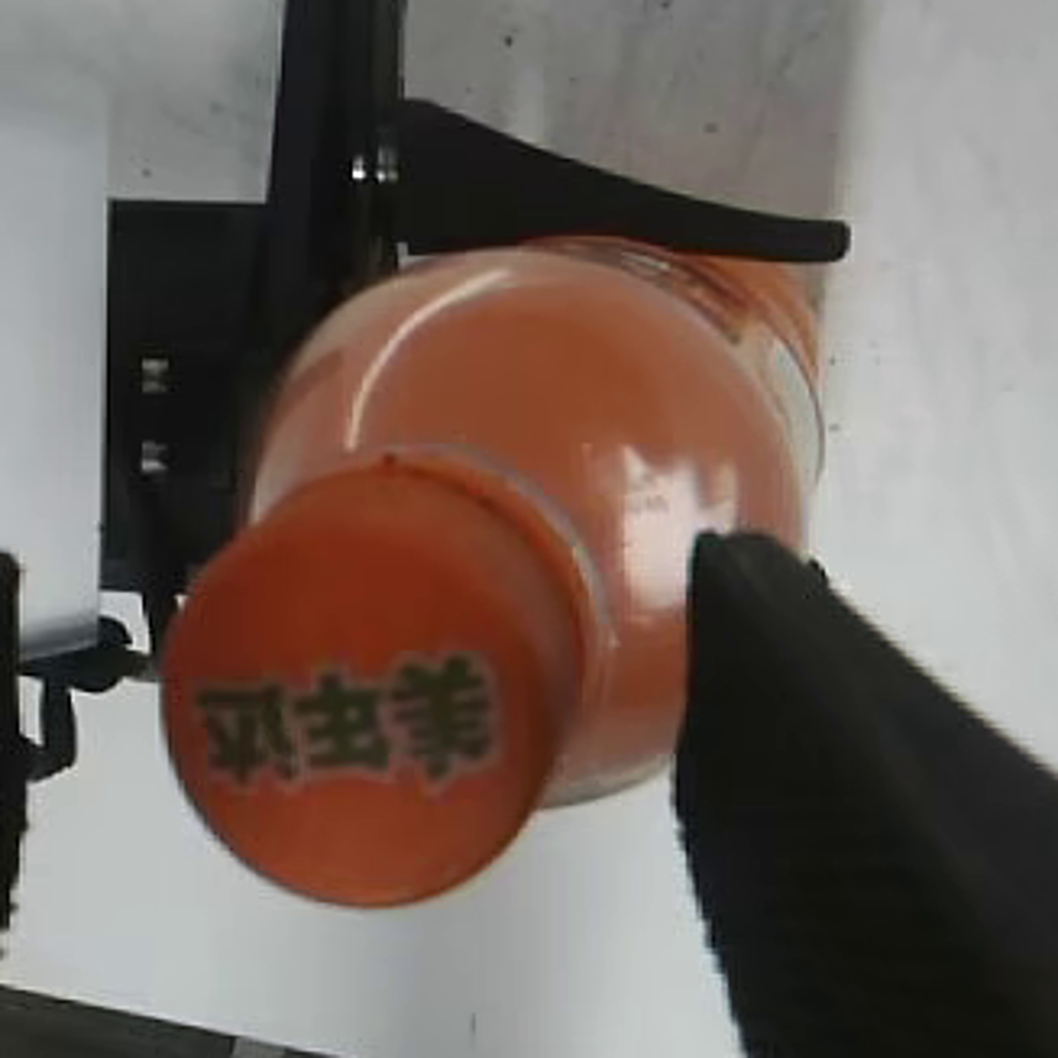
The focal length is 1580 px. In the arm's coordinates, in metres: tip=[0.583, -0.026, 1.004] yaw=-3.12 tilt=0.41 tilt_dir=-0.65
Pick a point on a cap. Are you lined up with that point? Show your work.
Cap: pixel (370, 726)
Spot straight below the gripper: (355, 665)
Error right in the image ≈ 0.004 m
Error up in the image ≈ 0.000 m
Image right, in the arm's axes = (cos(yaw), sin(yaw)) = (cos(-3.12), sin(-3.12)) = (-1.000, -0.022)
Image up, in the arm's axes = (-sin(yaw), cos(yaw)) = (0.022, -1.000)
Move = error right * image right + error up * image up = 0.004 * (-1.000, -0.022) + 0.000 * (0.022, -1.000) = (-0.004, 0.000) m
Goal = tip + move = (0.583, -0.026) + (-0.004, 0.000) = (0.579, -0.026) m
Length of the move = sqrt((-0.004)^2 + 0.000^2) = 0.004 m
Lined up (within 0.02 m)? 0.004 < 0.02, so yes
